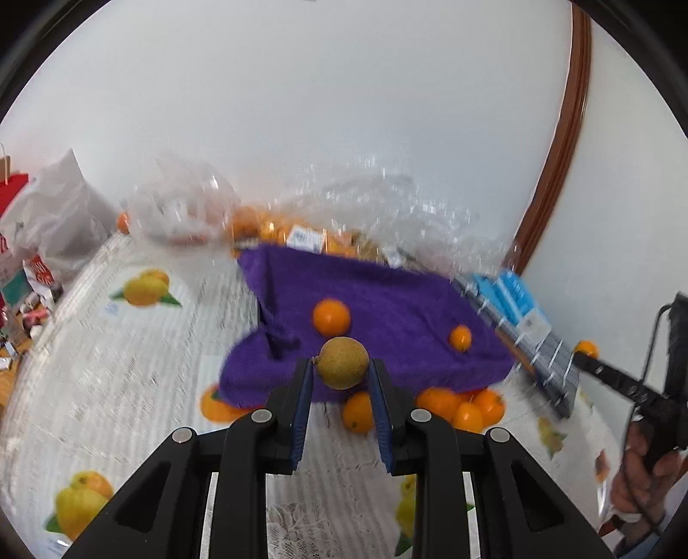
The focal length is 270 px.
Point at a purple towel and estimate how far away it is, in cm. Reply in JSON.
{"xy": [400, 301], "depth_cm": 38.8}
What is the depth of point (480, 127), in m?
0.458
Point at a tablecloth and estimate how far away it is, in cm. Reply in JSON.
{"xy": [129, 357], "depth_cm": 17.2}
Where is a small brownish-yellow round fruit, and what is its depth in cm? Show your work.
Location: (342, 357)
Edges: (328, 387), (355, 340)
Apparent span = sqrt((355 - 328)^2 + (387 - 340)^2) = 54 px
Actual span ≈ 2.5 cm
Depth = focal length * actual span / apparent span = 270 * 2.5 / 54 = 12.5 cm
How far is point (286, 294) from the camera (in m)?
0.315
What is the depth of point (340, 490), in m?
0.153
